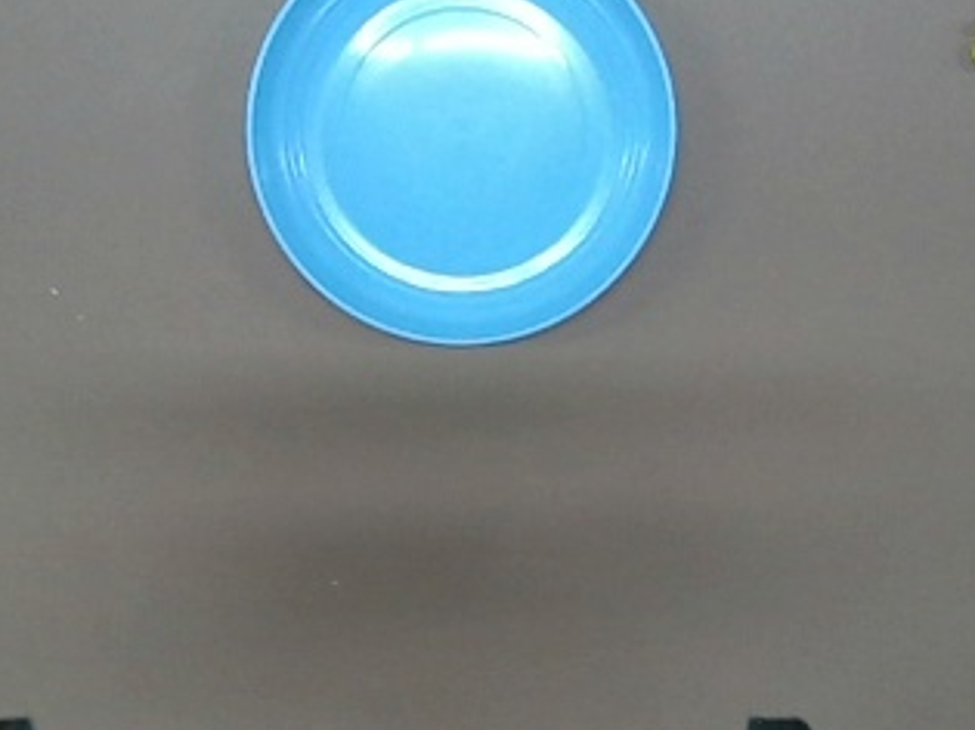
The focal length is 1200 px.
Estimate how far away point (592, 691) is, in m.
0.616
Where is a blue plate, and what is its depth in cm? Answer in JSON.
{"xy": [465, 94], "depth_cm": 56.5}
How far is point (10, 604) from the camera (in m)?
0.614
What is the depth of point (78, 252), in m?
0.586
